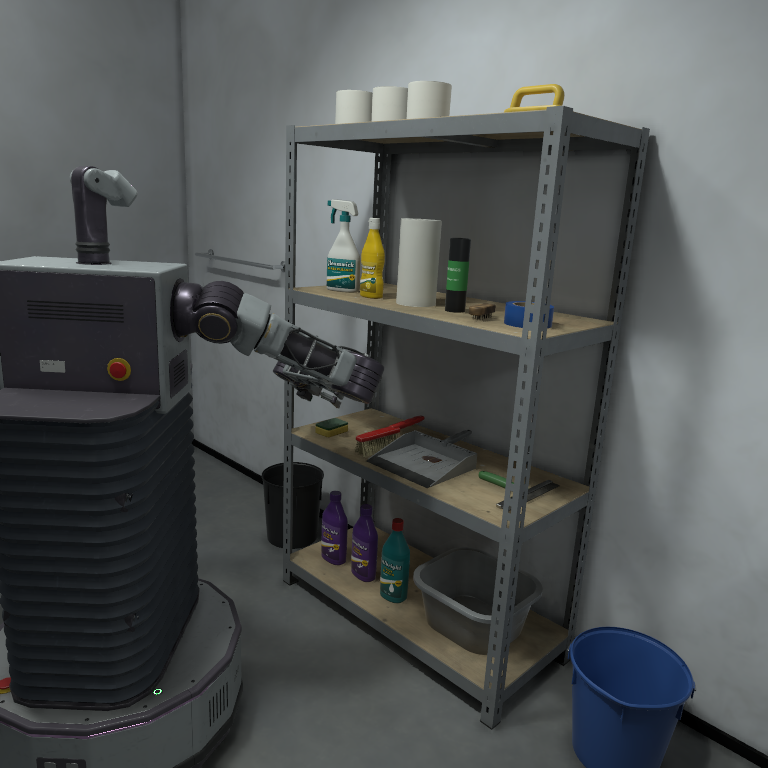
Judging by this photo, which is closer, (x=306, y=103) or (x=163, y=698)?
(x=163, y=698)

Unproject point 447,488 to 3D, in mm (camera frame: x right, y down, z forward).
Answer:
(171, 282, 1751)

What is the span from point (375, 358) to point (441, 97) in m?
0.974

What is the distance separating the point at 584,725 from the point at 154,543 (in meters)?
1.091

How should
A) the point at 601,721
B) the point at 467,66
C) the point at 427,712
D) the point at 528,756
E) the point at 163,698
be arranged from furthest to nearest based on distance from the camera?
the point at 467,66 > the point at 427,712 > the point at 528,756 > the point at 601,721 > the point at 163,698

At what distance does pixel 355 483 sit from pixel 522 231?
3.958 feet

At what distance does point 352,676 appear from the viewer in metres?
1.842

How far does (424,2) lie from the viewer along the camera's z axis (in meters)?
1.970

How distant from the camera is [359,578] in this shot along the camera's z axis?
2.128 m

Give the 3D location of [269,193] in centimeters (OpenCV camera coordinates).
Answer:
(-47.1, -78.3, 266.4)

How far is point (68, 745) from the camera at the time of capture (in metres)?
1.304

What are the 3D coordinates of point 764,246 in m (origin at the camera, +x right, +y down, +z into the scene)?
(0.840, -0.303, 1.431)

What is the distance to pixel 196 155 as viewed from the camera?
3011 millimetres

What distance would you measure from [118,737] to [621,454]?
136.5cm

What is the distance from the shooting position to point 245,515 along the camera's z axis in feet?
8.975

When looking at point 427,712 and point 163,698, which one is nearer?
point 163,698

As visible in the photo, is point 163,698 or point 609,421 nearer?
point 163,698

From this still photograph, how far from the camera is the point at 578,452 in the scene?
1.840m

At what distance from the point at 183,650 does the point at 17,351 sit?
0.777 meters

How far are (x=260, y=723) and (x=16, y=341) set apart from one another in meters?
1.105

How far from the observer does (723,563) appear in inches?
63.08

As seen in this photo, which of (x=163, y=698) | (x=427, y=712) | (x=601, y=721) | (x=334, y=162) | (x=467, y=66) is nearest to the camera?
(x=163, y=698)

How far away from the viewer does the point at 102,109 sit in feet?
9.118
